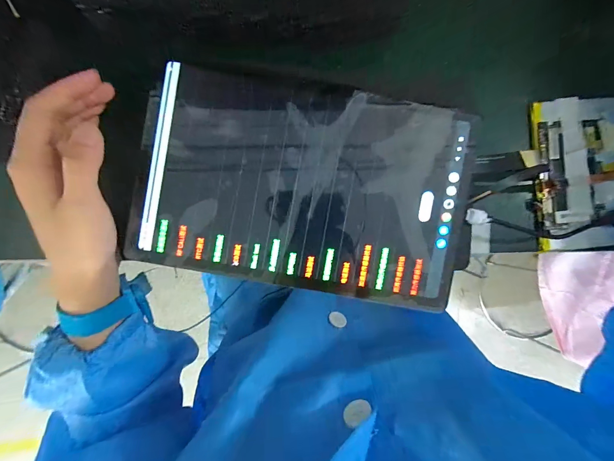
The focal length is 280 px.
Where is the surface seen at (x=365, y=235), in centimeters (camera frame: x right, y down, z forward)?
(4.4, 0.4, 21.3)

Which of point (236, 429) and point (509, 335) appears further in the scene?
point (509, 335)

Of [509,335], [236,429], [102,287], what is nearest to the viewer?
[236,429]

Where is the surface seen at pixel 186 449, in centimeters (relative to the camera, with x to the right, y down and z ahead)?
(-7.4, 13.5, 17.5)

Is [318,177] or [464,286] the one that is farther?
[464,286]

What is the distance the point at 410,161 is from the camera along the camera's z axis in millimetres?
211

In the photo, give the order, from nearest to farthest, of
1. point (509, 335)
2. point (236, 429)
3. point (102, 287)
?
1. point (236, 429)
2. point (102, 287)
3. point (509, 335)

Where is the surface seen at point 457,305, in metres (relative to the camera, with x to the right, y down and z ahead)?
(0.557, 0.276, 1.048)

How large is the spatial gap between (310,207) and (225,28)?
135 mm

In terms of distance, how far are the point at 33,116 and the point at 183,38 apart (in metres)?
0.103

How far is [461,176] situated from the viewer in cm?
21.5

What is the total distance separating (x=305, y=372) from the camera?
23.1cm

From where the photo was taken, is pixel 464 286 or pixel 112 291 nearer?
pixel 112 291

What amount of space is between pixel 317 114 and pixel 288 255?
10.5 cm

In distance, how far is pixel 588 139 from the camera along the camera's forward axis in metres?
0.242

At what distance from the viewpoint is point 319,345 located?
0.274 metres

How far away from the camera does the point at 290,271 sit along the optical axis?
210mm

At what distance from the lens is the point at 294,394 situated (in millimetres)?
205

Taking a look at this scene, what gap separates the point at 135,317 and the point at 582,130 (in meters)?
0.406

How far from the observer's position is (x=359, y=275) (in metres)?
0.213

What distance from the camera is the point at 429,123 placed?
20.9 cm

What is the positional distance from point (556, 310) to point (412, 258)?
2.633ft

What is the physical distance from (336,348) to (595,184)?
27.0 cm
